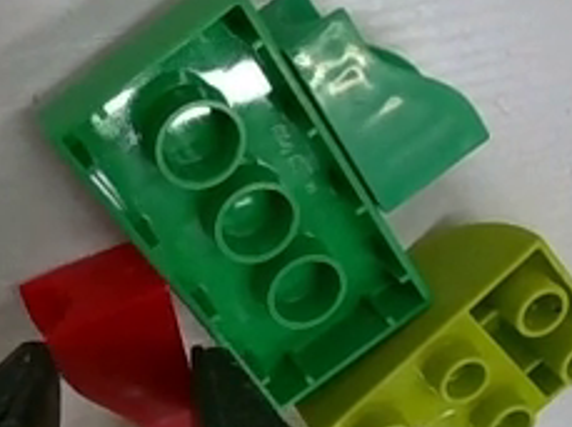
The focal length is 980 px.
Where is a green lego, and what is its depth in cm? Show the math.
Position in the image: (191, 126)
Endpoints: (153, 264), (331, 134)
Apparent size = sqrt((331 - 153)^2 + (264 - 134)^2) = 220 px
Actual size: about 3.1 cm
Depth = focal length * actual size / apparent size = 980 * 3.1 / 220 = 13.8 cm
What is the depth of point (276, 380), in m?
0.158
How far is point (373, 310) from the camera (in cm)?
15.5
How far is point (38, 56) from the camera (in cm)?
13.3
